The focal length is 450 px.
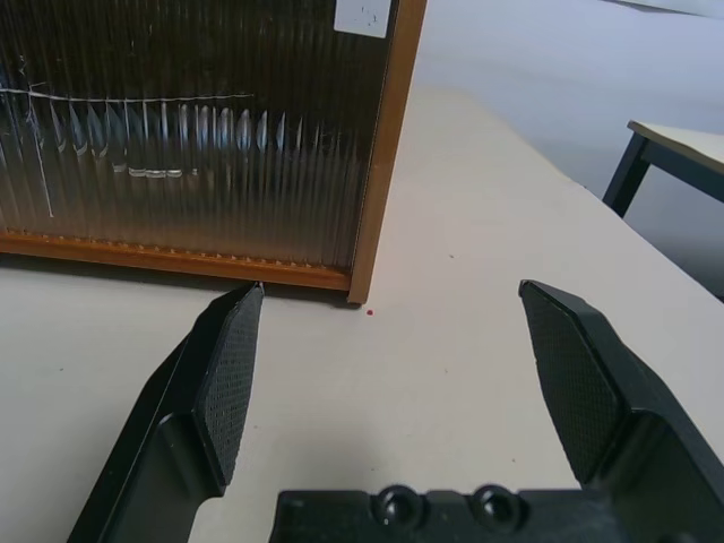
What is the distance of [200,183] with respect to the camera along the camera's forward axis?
0.205 m

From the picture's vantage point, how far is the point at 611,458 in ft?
0.236

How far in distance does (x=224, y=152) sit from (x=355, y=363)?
0.366 feet

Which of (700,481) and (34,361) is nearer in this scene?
(700,481)

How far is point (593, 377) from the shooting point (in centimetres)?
7.5

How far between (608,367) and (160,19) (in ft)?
0.604

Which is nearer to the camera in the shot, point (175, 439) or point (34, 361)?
point (175, 439)

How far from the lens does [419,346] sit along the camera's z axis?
22.3 cm

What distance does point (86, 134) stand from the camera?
0.628 ft

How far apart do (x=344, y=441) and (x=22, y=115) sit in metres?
0.190

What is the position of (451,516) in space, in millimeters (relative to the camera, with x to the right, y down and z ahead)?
(13, 34, 61)

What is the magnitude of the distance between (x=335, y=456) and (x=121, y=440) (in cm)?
11.1

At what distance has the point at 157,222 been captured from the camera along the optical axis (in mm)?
218

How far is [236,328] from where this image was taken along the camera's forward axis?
8.7 centimetres

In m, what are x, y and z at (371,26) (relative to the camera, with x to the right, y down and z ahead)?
(0.006, -0.091, 0.166)

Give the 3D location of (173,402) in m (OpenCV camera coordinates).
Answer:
(-0.028, 0.020, 0.068)

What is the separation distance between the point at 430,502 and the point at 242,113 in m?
0.168

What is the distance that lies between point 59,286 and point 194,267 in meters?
0.065

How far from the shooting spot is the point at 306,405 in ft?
0.590

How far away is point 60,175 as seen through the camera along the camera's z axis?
0.203 m
